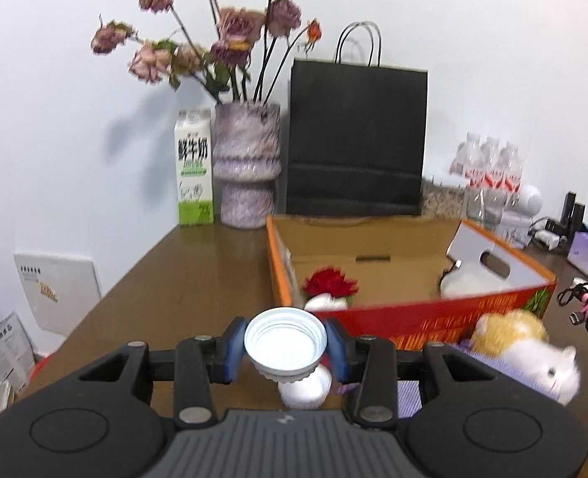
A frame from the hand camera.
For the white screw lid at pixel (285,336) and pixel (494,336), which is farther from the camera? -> pixel (494,336)
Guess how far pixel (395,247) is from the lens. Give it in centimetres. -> 47.1 cm
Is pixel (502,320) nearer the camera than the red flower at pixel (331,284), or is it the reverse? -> pixel (502,320)
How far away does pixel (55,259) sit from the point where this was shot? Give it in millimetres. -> 770 mm
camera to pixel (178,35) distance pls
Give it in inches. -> 21.8 in
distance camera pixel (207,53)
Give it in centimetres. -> 47.4 cm
